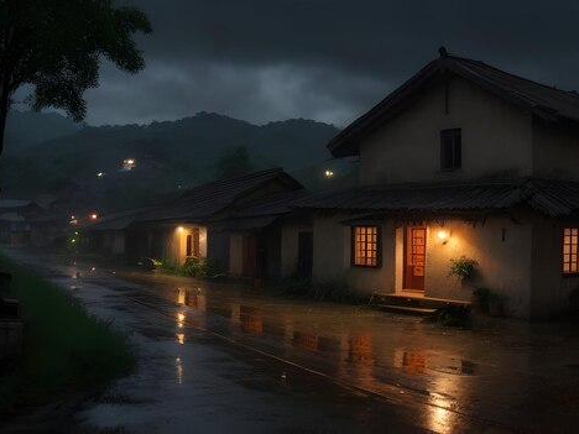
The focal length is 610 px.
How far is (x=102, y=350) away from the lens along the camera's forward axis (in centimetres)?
980

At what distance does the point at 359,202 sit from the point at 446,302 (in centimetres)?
483

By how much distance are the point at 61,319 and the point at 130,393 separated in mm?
4001

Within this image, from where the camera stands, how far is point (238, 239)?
29664 millimetres

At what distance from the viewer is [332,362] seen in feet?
35.8

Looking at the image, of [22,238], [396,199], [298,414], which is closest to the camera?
[298,414]

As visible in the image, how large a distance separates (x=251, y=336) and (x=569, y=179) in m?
11.4

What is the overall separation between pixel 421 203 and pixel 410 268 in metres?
2.75

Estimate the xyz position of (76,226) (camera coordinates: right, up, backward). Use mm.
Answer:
(-19948, -927, -57415)

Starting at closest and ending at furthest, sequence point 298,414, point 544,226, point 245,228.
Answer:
point 298,414
point 544,226
point 245,228

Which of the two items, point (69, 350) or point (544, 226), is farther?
point (544, 226)

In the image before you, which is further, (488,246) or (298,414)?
(488,246)

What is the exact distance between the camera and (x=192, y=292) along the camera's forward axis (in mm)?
23568

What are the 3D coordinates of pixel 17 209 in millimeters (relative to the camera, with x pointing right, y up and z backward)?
(-32622, 891, -73950)

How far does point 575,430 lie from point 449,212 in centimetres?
1047

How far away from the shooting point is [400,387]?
29.8 feet

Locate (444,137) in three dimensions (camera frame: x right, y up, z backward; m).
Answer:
(5.05, 2.57, -19.65)

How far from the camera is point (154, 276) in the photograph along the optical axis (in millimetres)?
31525

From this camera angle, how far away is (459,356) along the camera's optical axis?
462 inches

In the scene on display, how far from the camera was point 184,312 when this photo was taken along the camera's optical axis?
58.1ft

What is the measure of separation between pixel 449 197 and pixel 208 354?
9.44 meters

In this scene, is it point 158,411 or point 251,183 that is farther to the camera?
point 251,183

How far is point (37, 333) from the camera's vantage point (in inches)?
412
